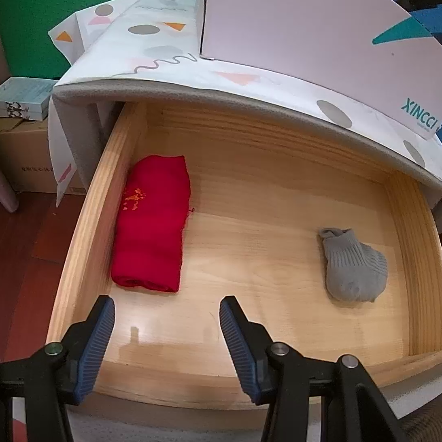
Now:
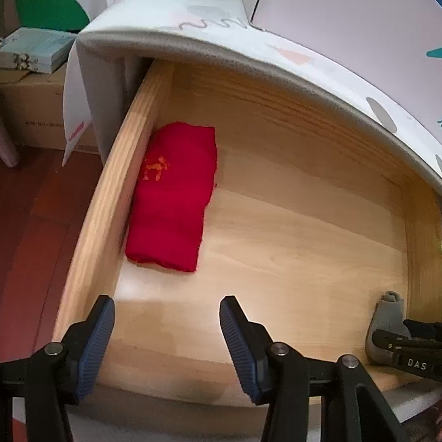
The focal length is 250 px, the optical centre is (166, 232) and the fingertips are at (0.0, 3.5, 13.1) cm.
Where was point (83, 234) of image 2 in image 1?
[68, 260]
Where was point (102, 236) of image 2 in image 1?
[84, 261]
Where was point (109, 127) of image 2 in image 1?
[89, 167]
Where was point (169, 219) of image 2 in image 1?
[148, 243]
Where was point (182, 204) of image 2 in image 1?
[160, 228]
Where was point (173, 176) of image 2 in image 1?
[150, 204]
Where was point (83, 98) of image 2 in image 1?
[65, 144]
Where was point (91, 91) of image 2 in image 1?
[70, 136]
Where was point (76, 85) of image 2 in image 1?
[58, 131]
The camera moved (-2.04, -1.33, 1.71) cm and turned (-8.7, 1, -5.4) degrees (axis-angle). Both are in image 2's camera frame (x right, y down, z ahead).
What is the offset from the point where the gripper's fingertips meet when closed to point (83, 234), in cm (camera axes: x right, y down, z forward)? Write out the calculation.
Match in image 1: (68, 260)
Lens distortion: small
Without the rotation = (68, 260) rotated by (8.7, -1, 5.4) degrees = (63, 212)
Disparity in y = 212 - 234 = -22 px
Pixels from centre = 212 - 232 = -20 px
Depth = (focal length * move down - pixels from centre * move ahead) / disparity = (250 * (-1.33) - (-20) * 1.71) / (-22) = (-332.5 - (-34.2)) / (-22) = -298.3 / (-22) = 13.6 cm
Right of the camera = (x - centre x) * depth / focal length = (83 - 166) * 13.6 / 250 = -4.5 cm
Down from the camera = (y - centre y) * depth / focal length = (234 - 232) * 13.6 / 250 = 0.1 cm
From the fingertips = (right, down, depth) - fingertips = (-4.5, 0.1, 13.6) - (0.0, 3.5, 13.1) = (-4.5, -3.4, 0.5) cm
Would closing now pinch that exact spot? no
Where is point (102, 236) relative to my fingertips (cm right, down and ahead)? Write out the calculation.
Match in image 1: (84, 261)
Lens distortion: too large to triangulate
Depth by eye ≈ 14.1 cm
Right of the camera = (x - centre x) * depth / focal length = (102 - 166) * 14.1 / 250 = -3.6 cm
Down from the camera = (y - centre y) * depth / focal length = (236 - 232) * 14.1 / 250 = 0.2 cm
From the fingertips = (right, down, depth) - fingertips = (-3.6, 0.2, 14.1) - (0.0, 3.5, 13.1) = (-3.6, -3.3, 1.0) cm
Would closing now pinch that exact spot? no
